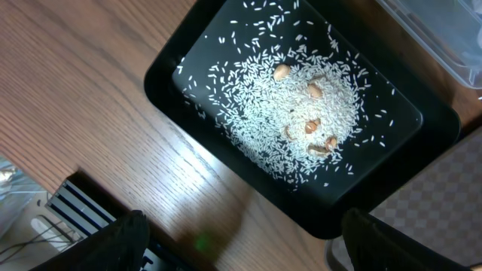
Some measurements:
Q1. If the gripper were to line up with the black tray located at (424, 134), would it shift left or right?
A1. Right, that's it.

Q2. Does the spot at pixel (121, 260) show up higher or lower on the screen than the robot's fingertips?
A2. In the frame, the spot at pixel (121, 260) appears lower than the robot's fingertips.

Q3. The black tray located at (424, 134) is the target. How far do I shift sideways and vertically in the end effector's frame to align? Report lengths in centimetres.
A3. Shift 19.5cm to the right and 4.1cm down.

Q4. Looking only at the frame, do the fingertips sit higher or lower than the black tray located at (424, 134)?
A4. In the frame, the fingertips appear lower than the black tray located at (424, 134).

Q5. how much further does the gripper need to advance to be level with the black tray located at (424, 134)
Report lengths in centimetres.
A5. Looks like 16.4cm.

